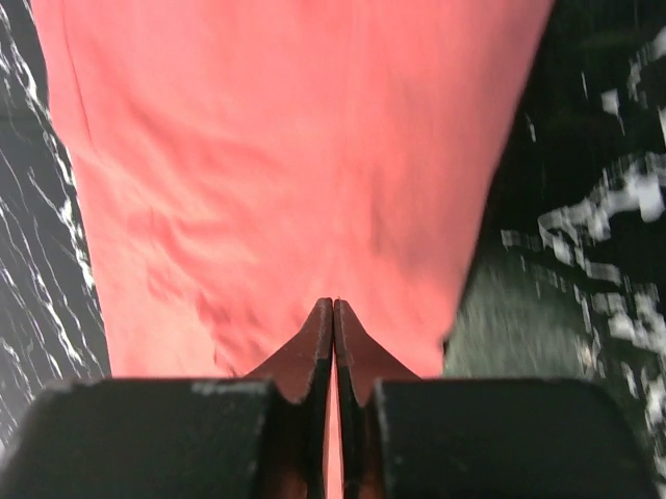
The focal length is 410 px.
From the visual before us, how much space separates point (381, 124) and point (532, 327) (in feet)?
0.315

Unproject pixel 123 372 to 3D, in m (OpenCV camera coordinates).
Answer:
(-0.169, 0.094, 0.320)

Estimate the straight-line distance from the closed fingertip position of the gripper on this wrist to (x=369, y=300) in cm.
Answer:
3.4

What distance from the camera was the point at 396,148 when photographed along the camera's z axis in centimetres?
15.0

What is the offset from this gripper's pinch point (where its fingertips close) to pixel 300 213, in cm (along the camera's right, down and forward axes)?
(-1.4, -3.7, 3.0)

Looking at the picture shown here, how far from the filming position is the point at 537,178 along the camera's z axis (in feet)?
0.445

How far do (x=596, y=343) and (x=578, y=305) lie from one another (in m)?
0.016

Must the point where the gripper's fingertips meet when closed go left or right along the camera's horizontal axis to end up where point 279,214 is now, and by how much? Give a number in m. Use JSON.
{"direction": "left", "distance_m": 0.024}

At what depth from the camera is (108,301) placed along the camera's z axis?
0.297 meters

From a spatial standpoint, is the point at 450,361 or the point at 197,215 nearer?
the point at 450,361

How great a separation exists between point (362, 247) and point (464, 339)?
5.8 cm

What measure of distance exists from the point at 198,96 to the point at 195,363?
0.167 meters

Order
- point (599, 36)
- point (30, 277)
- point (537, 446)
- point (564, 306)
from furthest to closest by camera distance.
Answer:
point (30, 277) → point (564, 306) → point (599, 36) → point (537, 446)

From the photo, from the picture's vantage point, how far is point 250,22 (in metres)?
0.159

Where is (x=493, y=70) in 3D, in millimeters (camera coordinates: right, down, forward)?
(49, -58, 127)

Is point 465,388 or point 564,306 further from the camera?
point 564,306

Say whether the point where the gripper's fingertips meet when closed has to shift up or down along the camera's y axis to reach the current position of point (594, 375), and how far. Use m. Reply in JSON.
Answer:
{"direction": "down", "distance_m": 0.026}

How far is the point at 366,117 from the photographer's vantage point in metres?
0.151

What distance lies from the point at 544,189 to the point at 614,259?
1.26 inches

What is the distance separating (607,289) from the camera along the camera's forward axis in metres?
0.137

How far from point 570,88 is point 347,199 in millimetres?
85

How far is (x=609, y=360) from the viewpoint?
14.5 cm

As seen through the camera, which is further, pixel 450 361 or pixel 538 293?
pixel 450 361

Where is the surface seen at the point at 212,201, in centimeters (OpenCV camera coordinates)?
(-6.2, -2.6, 20.3)

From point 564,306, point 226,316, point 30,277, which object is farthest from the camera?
point 30,277

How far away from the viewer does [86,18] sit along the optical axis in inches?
8.02

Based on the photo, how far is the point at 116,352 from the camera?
0.315 metres
